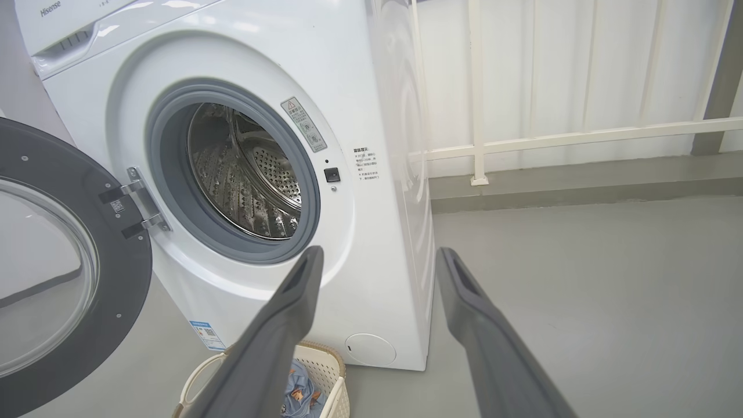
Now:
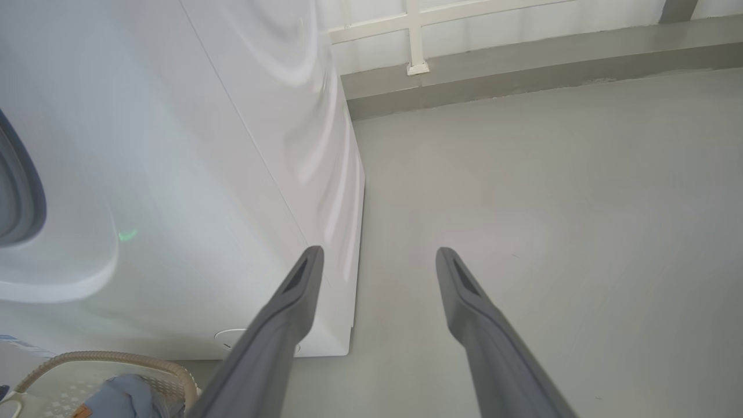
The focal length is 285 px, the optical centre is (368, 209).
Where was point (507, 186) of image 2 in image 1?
[548, 277]
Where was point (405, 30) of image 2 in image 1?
[471, 156]
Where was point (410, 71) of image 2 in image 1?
[473, 182]
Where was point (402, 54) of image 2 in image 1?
[467, 169]
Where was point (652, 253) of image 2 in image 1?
[660, 337]
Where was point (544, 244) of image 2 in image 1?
[574, 322]
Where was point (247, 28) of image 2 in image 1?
[409, 184]
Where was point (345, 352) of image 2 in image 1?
[423, 369]
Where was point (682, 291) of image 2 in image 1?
[679, 365]
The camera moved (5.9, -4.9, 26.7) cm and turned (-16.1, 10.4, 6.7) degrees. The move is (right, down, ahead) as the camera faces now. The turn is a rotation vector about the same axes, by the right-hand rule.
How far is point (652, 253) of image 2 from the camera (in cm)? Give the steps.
Same point in image 1: (660, 337)
Lens distortion: too large to triangulate
Estimated depth ≈ 42.2 cm
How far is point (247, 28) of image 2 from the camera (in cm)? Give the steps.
Same point in image 1: (409, 184)
Lens distortion: small
With the camera's turn undone = (409, 184) rotated by (16.1, -10.4, -6.7) degrees = (349, 98)
Parallax in x = 349 − 247 = 102 px
Pixels from centre = 349 − 368 = -19 px
Depth = (focal length × move right − pixels from centre × move ahead) ÷ parallax = (285 × 5.9 − (-19) × 26.7) ÷ 102 = (1681.5 − (-507.3)) ÷ 102 = 2188.8 ÷ 102 = 21.5 cm
